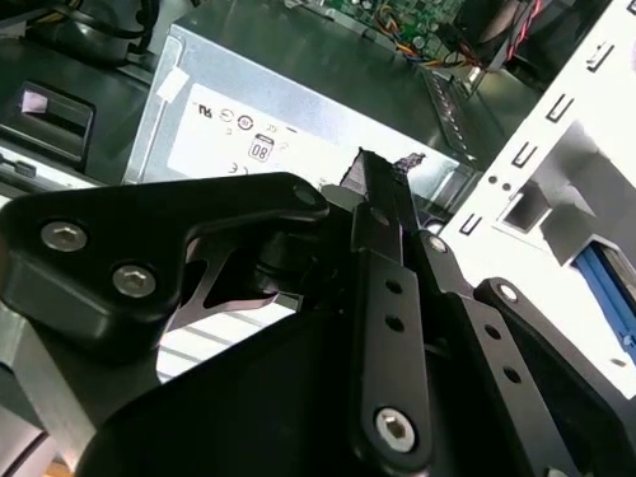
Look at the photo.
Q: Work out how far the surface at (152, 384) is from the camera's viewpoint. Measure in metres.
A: 0.072 metres
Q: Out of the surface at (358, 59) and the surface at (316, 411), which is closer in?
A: The surface at (316, 411)
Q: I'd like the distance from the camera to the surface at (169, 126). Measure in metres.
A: 0.215 metres
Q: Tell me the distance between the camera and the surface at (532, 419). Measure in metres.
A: 0.072 metres
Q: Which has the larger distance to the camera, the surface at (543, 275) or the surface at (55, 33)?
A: The surface at (543, 275)
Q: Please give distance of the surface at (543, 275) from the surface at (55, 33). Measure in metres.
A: 0.428 metres
